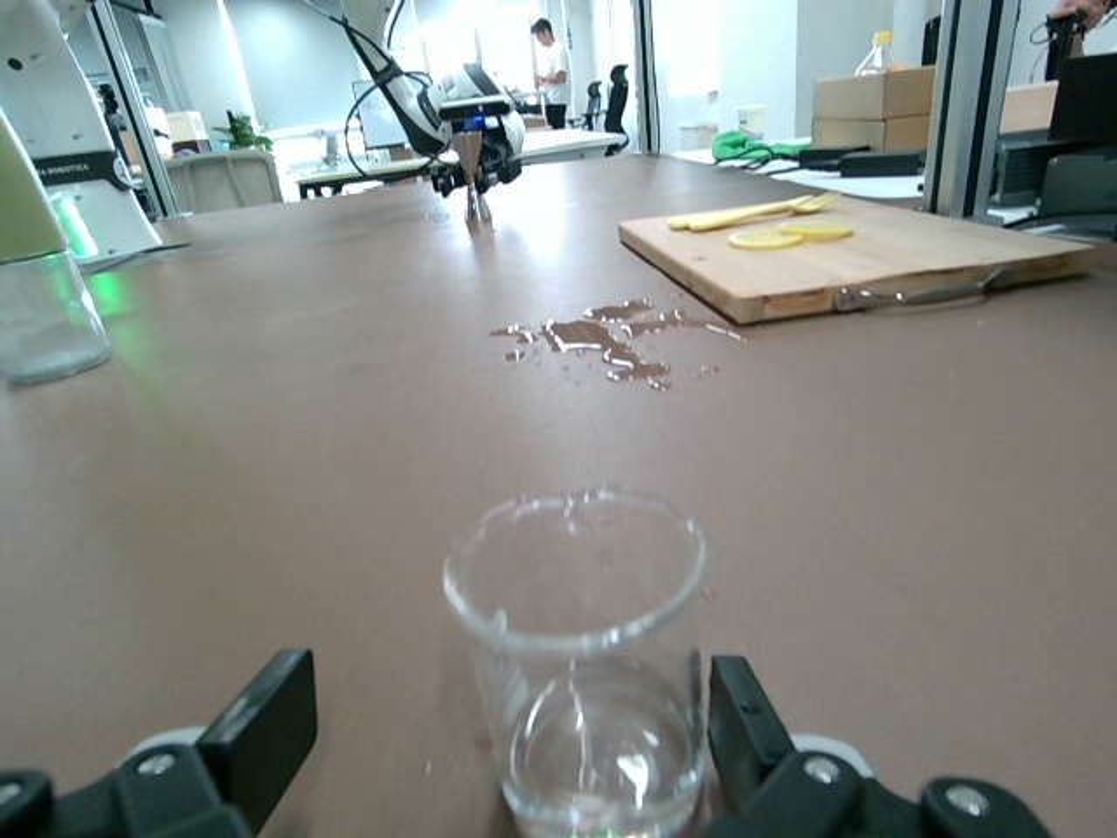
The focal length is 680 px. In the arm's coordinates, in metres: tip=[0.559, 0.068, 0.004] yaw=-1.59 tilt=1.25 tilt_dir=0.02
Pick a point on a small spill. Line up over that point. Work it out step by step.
Small spill: at (606, 330)
Spot straight below the gripper: (522, 689)
Offset right in the picture ≈ 0.042 m
Offset up in the picture ≈ 0.298 m
Picture right, in the arm's axes = (cos(yaw), sin(yaw)) = (cos(-1.59), sin(-1.59)) = (-0.019, -1.000)
Picture up, in the arm's axes = (-sin(yaw), cos(yaw)) = (1.000, -0.019)
Move = offset right · picture right + offset up · picture up = 0.042 · (-0.019, -1.000) + 0.298 · (1.000, -0.019) = (0.297, -0.048) m
Goal = tip + move = (0.559, 0.068) + (0.297, -0.048) = (0.856, 0.020) m
Distance to move = √(0.297² + (-0.048)²) = 0.301 m
Lined up before moving (within 0.02 m)? 0.301 ≥ 0.02, so no
